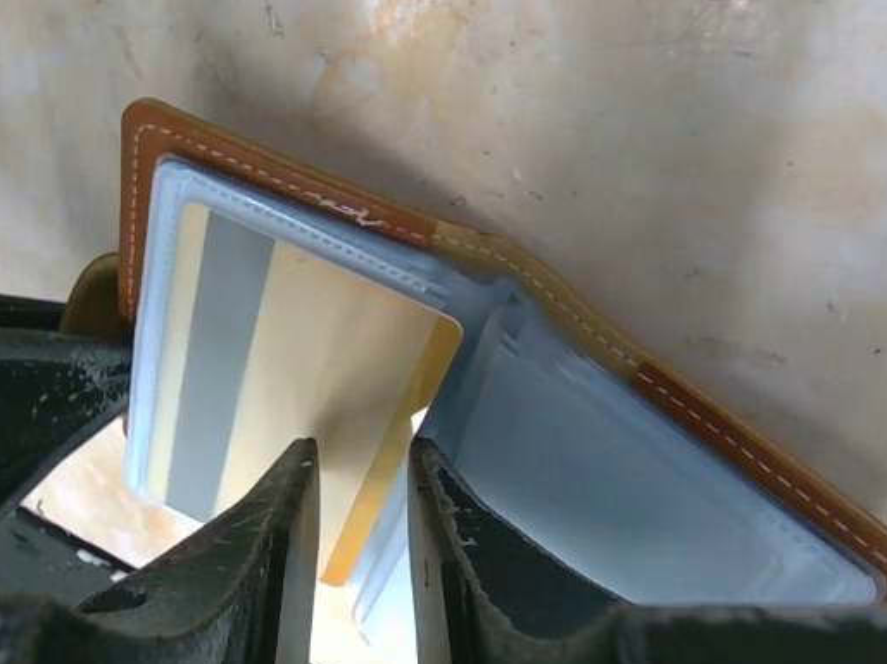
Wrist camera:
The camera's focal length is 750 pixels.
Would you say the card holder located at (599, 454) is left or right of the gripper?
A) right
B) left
A)
